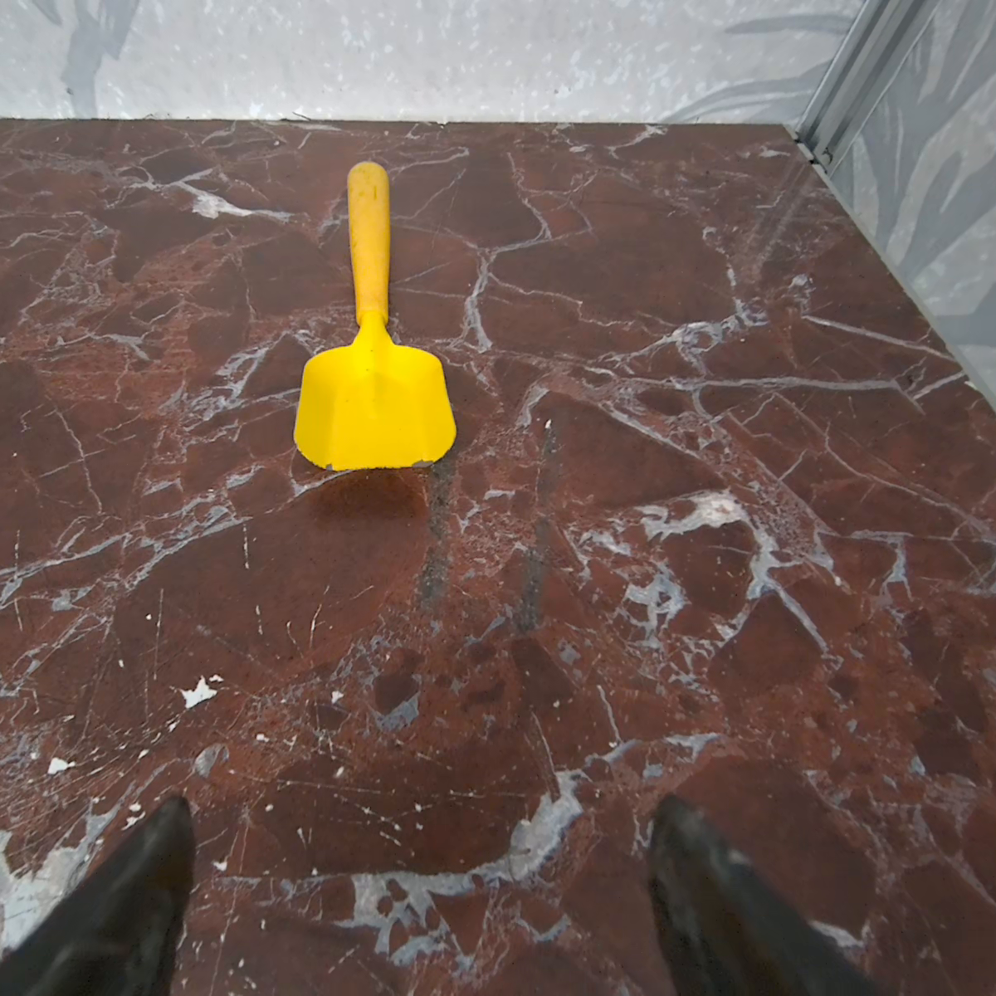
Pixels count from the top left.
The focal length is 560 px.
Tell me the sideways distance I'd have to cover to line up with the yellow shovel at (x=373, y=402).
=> Left: 0.017m
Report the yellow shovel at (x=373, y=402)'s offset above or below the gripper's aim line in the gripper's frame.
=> Up: 0.006m
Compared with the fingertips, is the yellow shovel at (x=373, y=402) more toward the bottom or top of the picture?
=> Top
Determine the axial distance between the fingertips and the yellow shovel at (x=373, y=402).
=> 0.199m
